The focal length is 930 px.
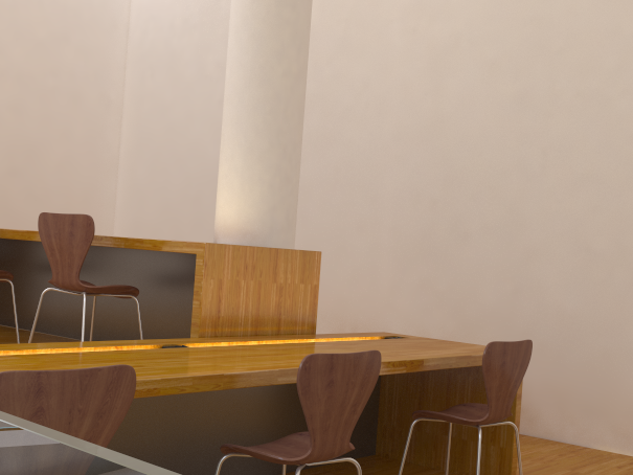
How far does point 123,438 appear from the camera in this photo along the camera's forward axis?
3.33 m

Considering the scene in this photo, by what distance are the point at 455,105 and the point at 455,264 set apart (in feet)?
3.31

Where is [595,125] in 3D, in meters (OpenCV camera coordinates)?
(1.59, -0.64, 5.37)

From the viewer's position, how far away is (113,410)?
6.57 feet

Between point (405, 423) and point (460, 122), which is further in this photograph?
point (460, 122)

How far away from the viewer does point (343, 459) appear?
2769 mm

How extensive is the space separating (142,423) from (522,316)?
9.43 ft

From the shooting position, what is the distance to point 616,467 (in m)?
4.80

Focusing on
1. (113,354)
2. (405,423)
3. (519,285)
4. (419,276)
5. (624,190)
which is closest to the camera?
(113,354)

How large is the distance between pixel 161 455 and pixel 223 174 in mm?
1720

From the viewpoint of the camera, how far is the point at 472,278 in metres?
5.79

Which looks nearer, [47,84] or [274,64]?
[274,64]

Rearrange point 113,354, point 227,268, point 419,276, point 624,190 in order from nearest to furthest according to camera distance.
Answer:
1. point 113,354
2. point 227,268
3. point 624,190
4. point 419,276

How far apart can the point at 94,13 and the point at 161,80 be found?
0.80m

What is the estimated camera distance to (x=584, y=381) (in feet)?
17.5

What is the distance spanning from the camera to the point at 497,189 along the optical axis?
5724 millimetres

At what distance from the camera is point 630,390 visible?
516 centimetres

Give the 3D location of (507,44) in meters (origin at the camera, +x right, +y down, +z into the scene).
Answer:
(1.17, -1.18, 5.74)

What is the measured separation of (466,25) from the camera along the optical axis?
5.93 metres

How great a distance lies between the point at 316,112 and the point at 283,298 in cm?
280

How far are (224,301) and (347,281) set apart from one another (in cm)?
265

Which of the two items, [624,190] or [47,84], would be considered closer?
[624,190]

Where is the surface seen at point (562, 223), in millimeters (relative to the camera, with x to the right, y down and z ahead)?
(1422, -82, 5458)
